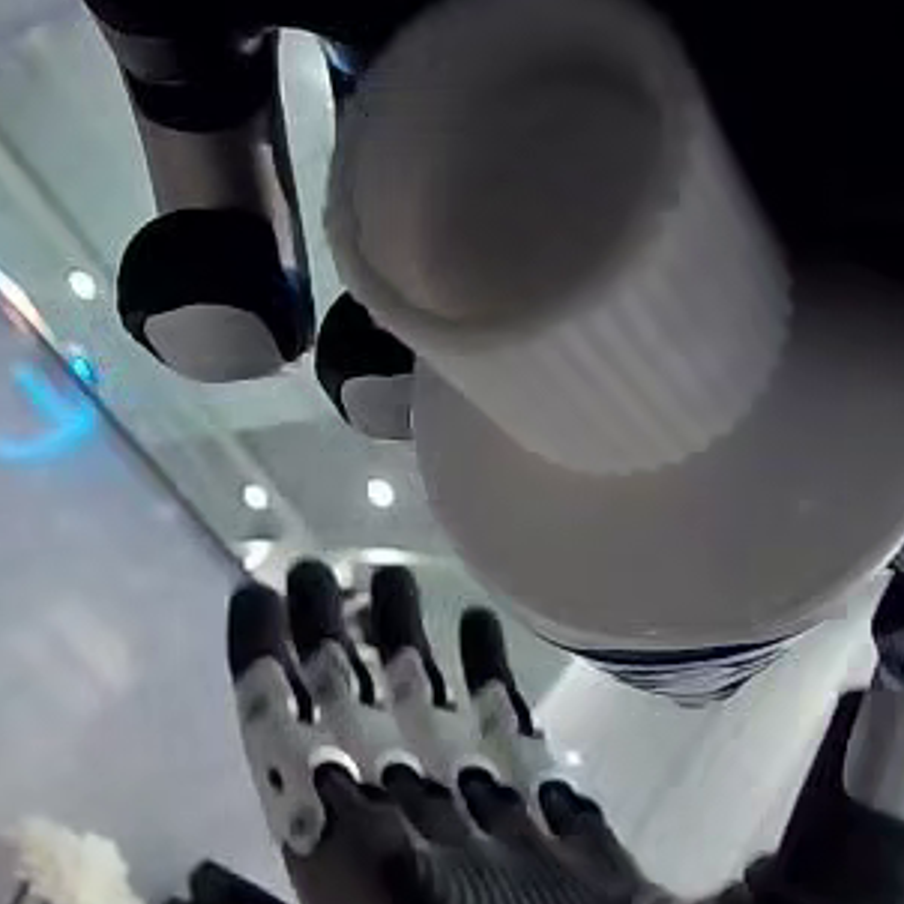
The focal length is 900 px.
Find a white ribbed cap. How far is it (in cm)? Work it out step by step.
Location: (546, 223)
Edge pixels: (435, 8), (663, 465)
Size in the image = √((663 - 435)² + (465 - 8)²) = 511 px
True size ≈ 3.5 cm
Distance from the camera = focal length × true size / size in the image = 900 × 3.5 / 511 = 6.2 cm
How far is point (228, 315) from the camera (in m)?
0.11
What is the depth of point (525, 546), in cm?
7.6
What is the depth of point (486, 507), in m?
0.08
